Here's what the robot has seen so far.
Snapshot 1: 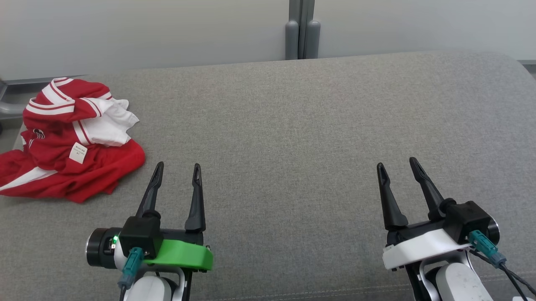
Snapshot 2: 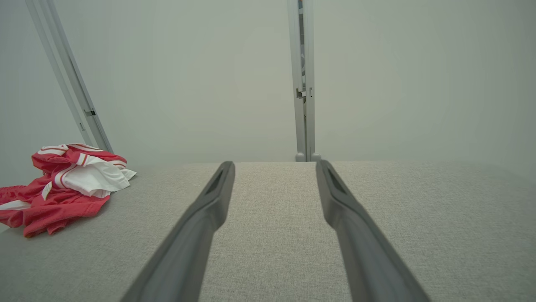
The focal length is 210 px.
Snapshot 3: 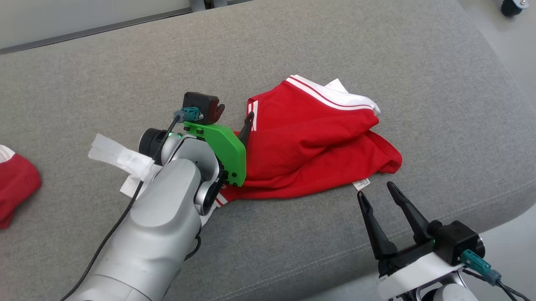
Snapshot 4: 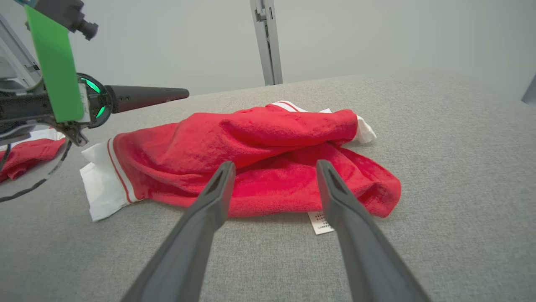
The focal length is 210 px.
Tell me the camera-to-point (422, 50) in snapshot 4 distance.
around 70.3 centimetres
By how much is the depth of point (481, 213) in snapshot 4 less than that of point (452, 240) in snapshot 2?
7.6 centimetres
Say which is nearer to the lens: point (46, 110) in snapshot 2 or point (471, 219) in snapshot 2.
point (471, 219) in snapshot 2
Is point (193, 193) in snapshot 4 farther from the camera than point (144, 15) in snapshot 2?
no
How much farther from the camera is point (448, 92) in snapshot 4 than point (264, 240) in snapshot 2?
5.2 centimetres
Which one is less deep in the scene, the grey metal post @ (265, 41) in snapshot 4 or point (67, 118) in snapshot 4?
point (67, 118) in snapshot 4
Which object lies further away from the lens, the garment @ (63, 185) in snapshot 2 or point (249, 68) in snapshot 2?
point (249, 68) in snapshot 2
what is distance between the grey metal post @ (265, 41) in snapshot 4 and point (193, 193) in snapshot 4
around 69.0 centimetres
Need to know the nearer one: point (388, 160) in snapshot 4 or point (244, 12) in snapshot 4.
point (388, 160) in snapshot 4
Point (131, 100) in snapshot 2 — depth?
around 92.5 centimetres
